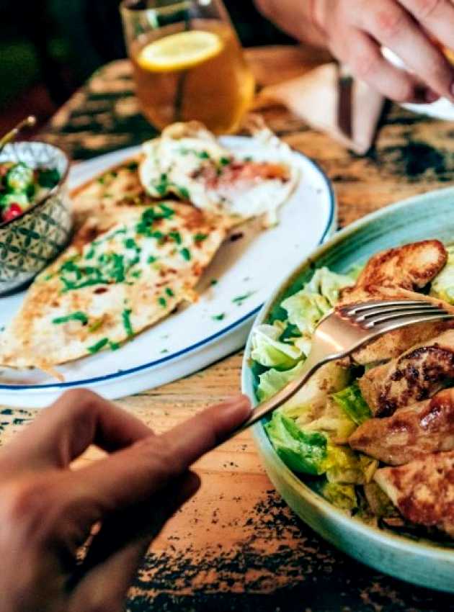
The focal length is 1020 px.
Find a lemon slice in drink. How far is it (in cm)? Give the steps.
Location: (179, 51)
Opposite edges: (137, 61), (221, 41)
Apparent span = √((221 − 137)² + (61 − 41)²) = 86 px
True span ≈ 6.6 cm
Distance from the camera = focal length × true span ÷ apparent span = 1020 × 6.6 ÷ 86 = 78.3 cm
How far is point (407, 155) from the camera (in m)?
0.722
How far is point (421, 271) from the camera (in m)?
0.518
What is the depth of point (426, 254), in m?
0.523
